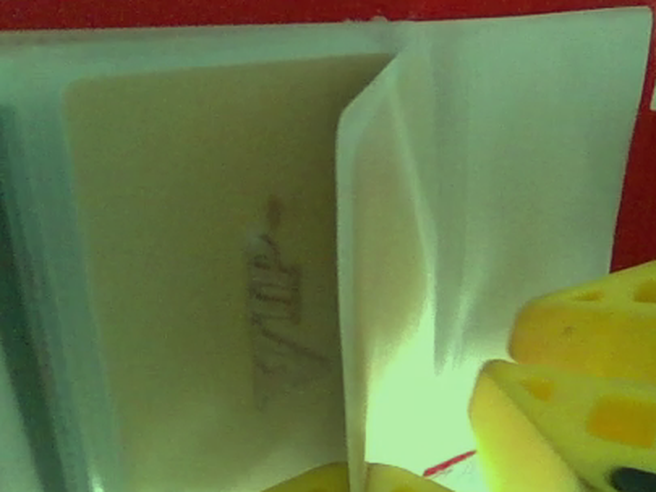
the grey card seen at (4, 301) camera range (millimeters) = 86
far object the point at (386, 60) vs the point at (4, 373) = point at (386, 60)
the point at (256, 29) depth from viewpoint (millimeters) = 97
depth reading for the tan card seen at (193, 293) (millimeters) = 101
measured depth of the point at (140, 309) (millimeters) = 97
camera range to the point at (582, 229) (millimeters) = 155
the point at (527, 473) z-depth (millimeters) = 99
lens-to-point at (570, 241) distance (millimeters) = 154
